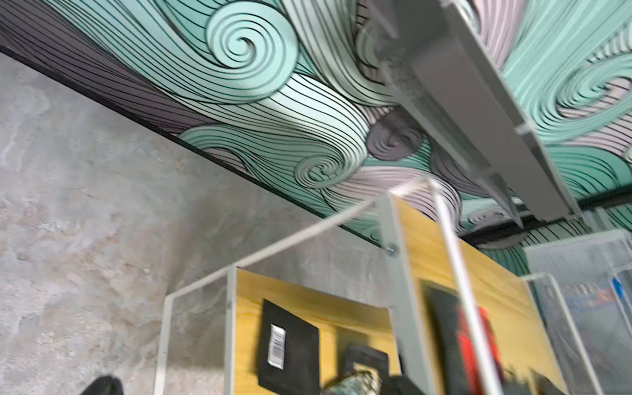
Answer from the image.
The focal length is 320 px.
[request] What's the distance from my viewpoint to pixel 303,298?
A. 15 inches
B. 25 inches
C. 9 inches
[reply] A
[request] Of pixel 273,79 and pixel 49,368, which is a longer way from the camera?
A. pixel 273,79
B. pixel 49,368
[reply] A
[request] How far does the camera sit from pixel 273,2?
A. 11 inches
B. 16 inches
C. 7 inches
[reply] B
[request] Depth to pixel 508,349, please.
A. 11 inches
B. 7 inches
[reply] A
